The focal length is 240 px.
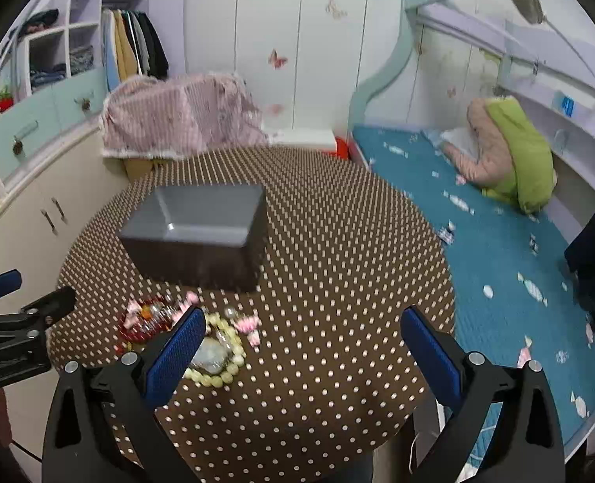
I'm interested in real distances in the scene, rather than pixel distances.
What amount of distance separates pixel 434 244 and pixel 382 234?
75 millimetres

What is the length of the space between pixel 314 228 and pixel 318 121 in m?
1.44

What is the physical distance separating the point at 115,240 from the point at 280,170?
11.99 inches

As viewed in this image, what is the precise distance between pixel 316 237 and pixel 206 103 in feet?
3.31

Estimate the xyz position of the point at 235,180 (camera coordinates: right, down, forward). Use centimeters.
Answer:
(-10.6, -10.4, 39.6)

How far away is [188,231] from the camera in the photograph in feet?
0.98

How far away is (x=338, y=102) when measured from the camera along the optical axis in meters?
1.40

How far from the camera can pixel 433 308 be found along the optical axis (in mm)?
220

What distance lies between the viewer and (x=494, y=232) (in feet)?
2.43

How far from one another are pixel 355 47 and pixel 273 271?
1557 mm

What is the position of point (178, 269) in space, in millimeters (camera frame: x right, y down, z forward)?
(-117, 27, 217)

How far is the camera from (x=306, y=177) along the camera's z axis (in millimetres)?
405

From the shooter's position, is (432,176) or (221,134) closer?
(432,176)

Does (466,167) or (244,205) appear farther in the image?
(466,167)

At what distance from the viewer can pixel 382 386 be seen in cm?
16.7

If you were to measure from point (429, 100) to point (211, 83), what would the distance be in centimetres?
139.4

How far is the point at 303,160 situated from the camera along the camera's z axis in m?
0.45

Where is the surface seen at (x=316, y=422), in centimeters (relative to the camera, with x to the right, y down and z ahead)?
(1.4, 13.9, 14.7)

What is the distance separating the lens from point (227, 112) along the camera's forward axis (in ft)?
3.69

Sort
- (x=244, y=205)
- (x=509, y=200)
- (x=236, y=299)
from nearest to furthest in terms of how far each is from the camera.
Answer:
1. (x=236, y=299)
2. (x=244, y=205)
3. (x=509, y=200)

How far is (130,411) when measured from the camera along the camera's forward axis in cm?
4.0

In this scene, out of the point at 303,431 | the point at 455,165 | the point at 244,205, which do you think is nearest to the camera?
the point at 303,431

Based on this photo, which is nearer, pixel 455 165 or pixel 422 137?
pixel 455 165
